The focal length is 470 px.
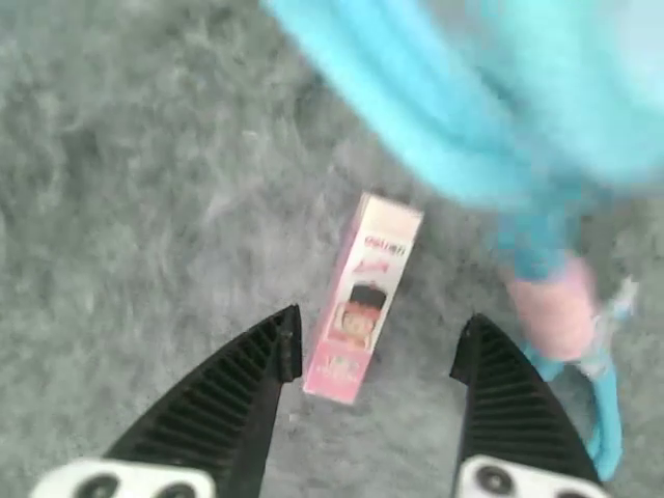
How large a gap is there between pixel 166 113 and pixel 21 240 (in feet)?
0.197

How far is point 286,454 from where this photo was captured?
161 mm

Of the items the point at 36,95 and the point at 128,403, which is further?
the point at 128,403

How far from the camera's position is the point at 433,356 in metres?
0.153

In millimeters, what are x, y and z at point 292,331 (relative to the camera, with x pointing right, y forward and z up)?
(-13, 122, -21)

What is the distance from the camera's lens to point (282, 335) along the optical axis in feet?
0.393

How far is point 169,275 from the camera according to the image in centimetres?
14.6

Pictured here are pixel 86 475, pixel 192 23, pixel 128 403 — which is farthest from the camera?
pixel 128 403

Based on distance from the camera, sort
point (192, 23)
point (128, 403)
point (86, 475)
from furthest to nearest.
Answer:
point (128, 403), point (192, 23), point (86, 475)

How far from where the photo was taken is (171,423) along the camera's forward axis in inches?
3.45

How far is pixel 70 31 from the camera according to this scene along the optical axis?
5.09 inches

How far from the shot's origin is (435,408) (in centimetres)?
15.8

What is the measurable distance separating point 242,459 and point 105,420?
3.75 inches

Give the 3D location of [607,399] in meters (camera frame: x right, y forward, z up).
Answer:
(0.087, 0.153, -0.049)

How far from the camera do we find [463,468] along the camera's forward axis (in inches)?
3.03

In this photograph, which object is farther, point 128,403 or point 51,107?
point 128,403

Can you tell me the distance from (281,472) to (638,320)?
0.129m

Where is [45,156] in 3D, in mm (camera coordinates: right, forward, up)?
(-86, 137, 27)

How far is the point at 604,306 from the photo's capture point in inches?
5.93

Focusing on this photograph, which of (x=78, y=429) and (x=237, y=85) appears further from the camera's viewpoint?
(x=78, y=429)

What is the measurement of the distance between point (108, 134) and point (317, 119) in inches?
2.39

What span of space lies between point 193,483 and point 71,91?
11.4 centimetres

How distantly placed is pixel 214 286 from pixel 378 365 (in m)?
0.059
